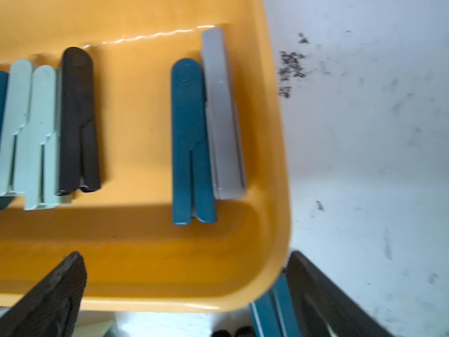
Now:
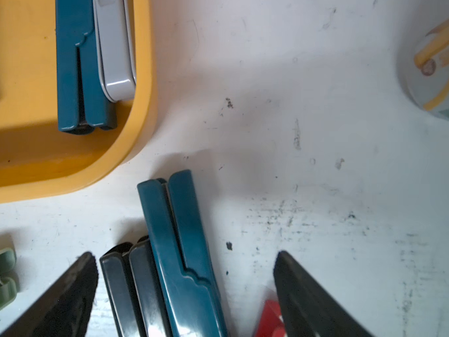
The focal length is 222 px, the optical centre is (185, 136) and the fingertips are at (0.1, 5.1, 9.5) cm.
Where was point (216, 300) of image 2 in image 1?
out of view
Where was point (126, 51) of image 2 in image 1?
[238, 162]
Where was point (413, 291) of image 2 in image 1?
out of view
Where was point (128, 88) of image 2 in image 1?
[239, 194]
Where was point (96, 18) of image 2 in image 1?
[209, 129]
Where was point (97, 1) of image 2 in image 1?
[212, 116]
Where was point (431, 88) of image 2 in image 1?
out of view
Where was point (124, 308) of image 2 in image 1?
out of view
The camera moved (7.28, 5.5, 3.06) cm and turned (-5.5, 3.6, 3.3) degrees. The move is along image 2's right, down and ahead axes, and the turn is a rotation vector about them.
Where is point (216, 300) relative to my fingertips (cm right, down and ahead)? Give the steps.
Same point in image 1: out of view, so can't triangulate
Depth ≈ 13.6 cm
Right of the camera ≈ 1.9 cm
Down from the camera ≈ 9.4 cm
Offset = (right, down, depth) − fingertips = (1.9, 9.4, 13.6) − (0.1, 5.1, 9.5) = (1.8, 4.3, 4.1) cm
Between the fingers? no
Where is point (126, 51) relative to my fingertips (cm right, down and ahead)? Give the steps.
Same point in image 1: (238, 162)
Lens distortion: small
Corrected for the turn = (238, 162) rotated by (5.5, -3.6, -3.3) degrees = (224, 138)
Disparity in x = 224 − 126 = 98 px
Pixels from centre = 224 − 185 = 39 px
Depth = (focal length × move right − pixels from centre × move ahead) ÷ disparity = (222 × 7.28 − 39 × 3.06) ÷ 98 = (1616.16 − 119.34) ÷ 98 = 1496.82 ÷ 98 = 15.3 cm
Right of the camera ≈ -4.0 cm
Down from the camera ≈ -5.5 cm
Offset = (right, down, depth) − fingertips = (-4.0, -5.5, 15.3) − (0.1, 5.1, 9.5) = (-4.1, -10.6, 5.8) cm
Between the fingers? no
